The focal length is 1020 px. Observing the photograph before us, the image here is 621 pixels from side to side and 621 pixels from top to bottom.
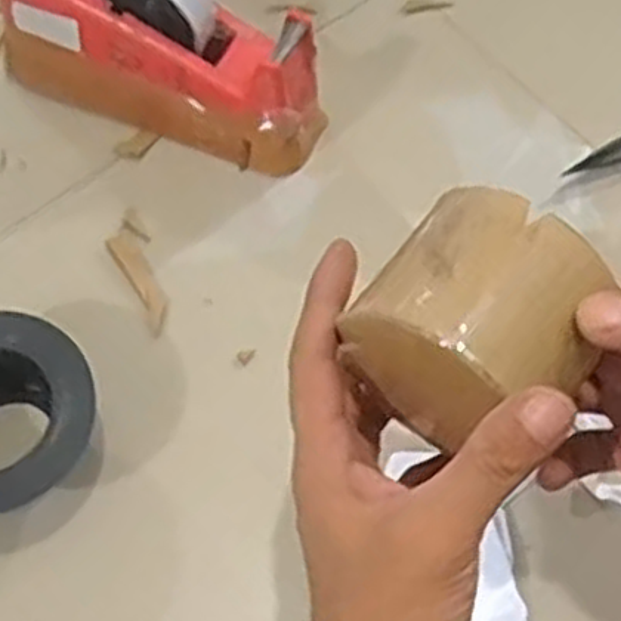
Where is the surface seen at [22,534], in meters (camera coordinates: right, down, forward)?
(-0.153, 0.120, 0.544)

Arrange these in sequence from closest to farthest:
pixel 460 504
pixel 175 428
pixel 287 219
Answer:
pixel 460 504 → pixel 175 428 → pixel 287 219

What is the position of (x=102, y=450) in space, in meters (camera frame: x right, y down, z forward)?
(-0.114, 0.077, 0.562)

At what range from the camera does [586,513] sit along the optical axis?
0.545 meters

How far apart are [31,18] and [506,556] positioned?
41.1 cm

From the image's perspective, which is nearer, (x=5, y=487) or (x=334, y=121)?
(x=5, y=487)

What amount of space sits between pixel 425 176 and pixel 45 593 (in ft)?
1.079

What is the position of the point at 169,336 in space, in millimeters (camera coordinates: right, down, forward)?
(-82, 15, 595)

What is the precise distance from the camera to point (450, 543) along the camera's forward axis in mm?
322

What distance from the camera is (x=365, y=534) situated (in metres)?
0.339

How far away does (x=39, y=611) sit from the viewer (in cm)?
52.7

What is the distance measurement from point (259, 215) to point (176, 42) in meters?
0.113

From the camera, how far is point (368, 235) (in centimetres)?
61.2

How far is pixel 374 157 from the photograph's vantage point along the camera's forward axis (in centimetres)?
64.8

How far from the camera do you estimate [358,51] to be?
694 millimetres

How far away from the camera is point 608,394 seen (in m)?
0.418

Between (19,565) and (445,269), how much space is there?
1.027 feet

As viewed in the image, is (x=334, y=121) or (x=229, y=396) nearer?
(x=229, y=396)

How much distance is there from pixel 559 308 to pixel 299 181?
0.323m

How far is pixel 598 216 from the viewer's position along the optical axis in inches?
24.58

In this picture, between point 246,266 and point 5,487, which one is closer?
point 5,487

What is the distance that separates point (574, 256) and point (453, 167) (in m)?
0.296

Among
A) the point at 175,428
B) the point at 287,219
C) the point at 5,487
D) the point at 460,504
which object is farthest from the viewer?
the point at 287,219
